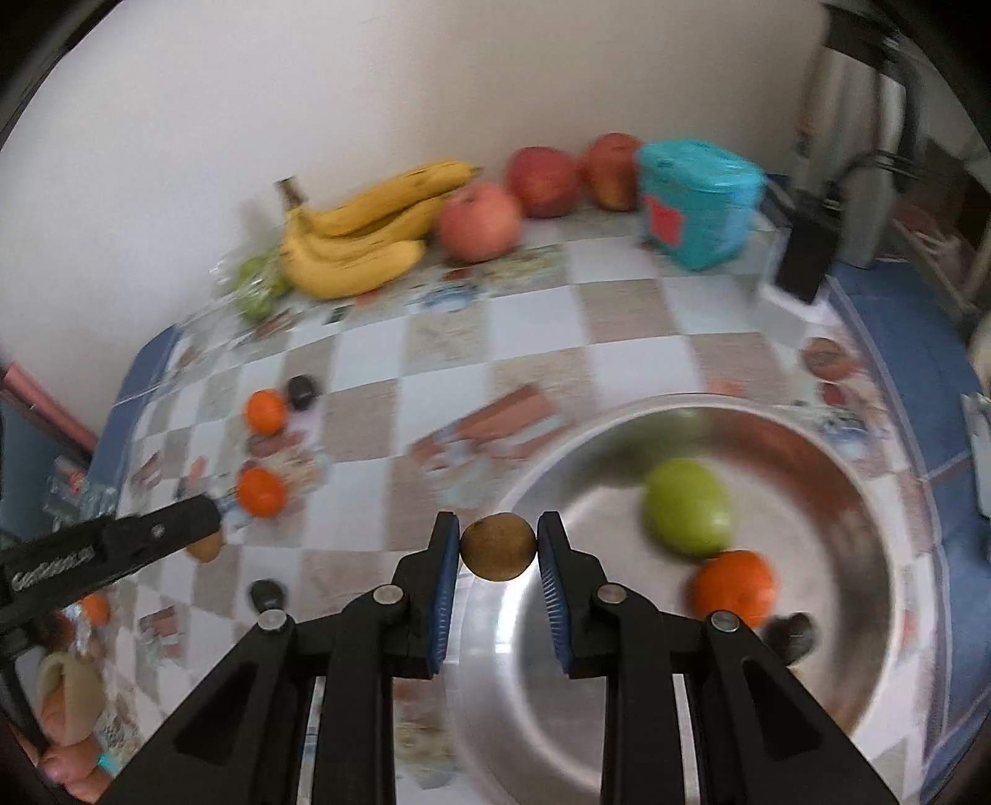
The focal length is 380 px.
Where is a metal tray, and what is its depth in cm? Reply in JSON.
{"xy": [524, 725], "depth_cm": 14.3}
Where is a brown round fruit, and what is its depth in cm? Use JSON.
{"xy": [497, 543], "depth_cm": 11.4}
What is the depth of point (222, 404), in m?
0.321
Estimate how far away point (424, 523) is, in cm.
21.2
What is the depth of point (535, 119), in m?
0.304
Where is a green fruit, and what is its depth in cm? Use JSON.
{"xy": [689, 513], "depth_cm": 14.9}
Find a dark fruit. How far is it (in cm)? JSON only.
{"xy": [782, 641], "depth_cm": 11.8}
